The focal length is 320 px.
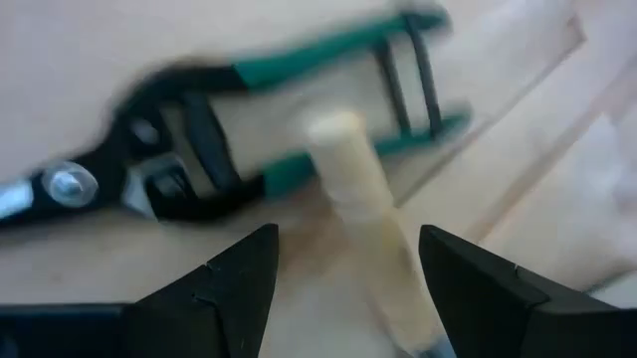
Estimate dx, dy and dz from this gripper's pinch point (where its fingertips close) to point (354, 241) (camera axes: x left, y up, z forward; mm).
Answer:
(-1, -1, 2)

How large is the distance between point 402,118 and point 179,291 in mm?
101

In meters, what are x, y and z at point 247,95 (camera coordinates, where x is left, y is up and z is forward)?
(0.024, 0.028, 0.103)

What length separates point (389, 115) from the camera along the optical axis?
126 mm

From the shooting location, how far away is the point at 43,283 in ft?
0.275

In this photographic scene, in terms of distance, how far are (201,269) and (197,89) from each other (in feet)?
0.162

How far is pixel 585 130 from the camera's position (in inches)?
7.24

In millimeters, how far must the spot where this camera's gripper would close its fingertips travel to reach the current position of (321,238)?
13

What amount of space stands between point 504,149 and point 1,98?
0.605ft

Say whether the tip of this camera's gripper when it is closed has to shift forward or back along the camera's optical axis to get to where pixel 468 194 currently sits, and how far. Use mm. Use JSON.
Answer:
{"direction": "forward", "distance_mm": 37}

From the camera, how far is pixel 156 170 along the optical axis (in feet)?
0.285

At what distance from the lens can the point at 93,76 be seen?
86mm

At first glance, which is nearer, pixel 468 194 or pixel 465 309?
pixel 465 309

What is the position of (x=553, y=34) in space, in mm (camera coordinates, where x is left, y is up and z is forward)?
(-122, 78, 167)

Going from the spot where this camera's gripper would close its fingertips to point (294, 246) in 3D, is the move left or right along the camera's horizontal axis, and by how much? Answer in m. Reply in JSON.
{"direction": "left", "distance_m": 0.020}

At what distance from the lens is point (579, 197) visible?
0.606ft

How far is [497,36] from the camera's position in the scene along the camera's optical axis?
0.491 ft

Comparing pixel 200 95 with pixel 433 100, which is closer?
pixel 200 95

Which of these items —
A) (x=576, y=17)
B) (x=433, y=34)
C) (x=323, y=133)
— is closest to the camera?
(x=323, y=133)

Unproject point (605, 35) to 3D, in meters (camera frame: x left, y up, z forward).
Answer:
(-0.167, 0.086, 0.187)

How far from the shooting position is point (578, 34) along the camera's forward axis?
0.579 ft

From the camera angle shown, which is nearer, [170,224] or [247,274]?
[247,274]

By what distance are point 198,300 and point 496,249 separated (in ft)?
0.481

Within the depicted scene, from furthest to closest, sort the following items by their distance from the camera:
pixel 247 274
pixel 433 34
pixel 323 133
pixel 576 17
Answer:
pixel 576 17 → pixel 433 34 → pixel 323 133 → pixel 247 274

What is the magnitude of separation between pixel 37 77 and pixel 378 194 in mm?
98

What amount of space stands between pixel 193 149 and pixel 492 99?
134 mm

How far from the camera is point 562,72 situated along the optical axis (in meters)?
0.172
